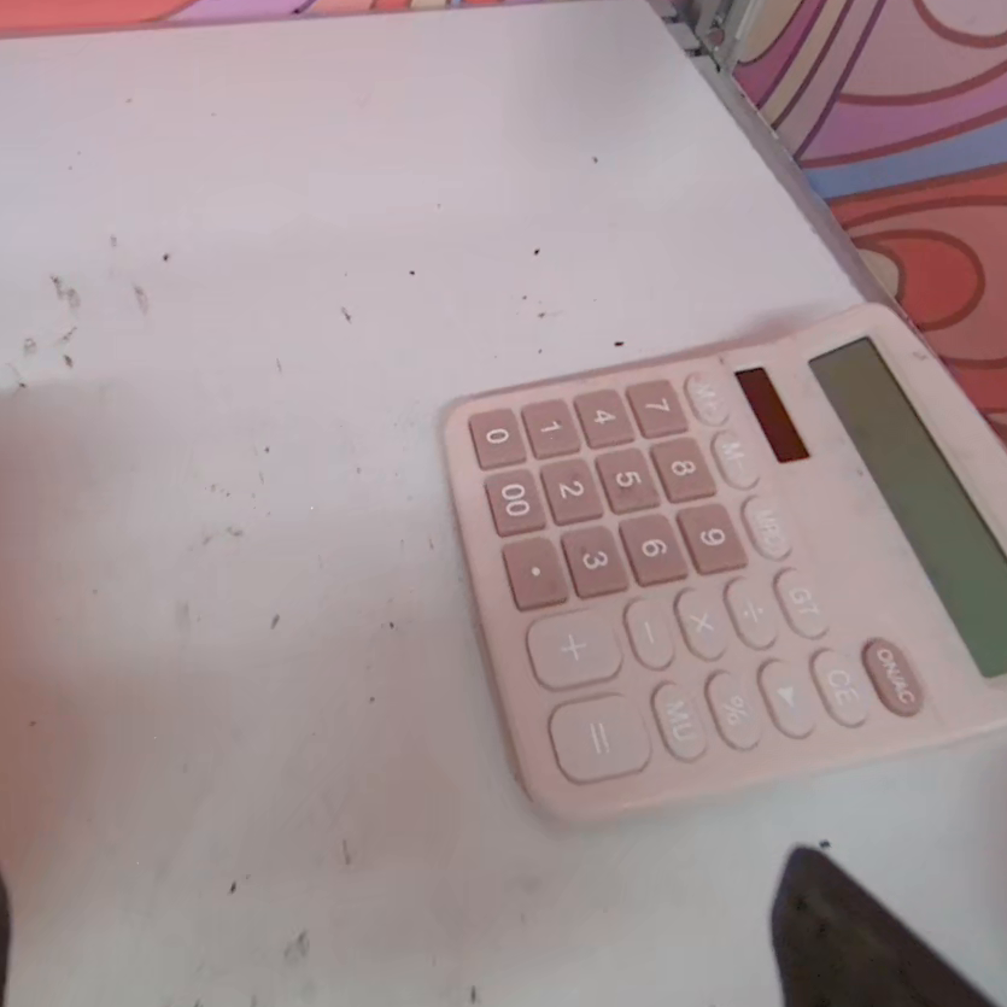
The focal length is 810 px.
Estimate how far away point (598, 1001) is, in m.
0.193
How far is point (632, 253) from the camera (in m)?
0.346
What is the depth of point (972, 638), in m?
0.232
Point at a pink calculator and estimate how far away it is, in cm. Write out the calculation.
Location: (782, 583)
Edge pixels: (730, 347), (830, 767)
Size in pixels = √((830 − 730)² + (767 − 347)²) = 432 px
Actual size ≈ 13.1 cm
Distance = focal length × actual size ÷ size in pixels = 810 × 13.1 ÷ 432 = 24.6 cm
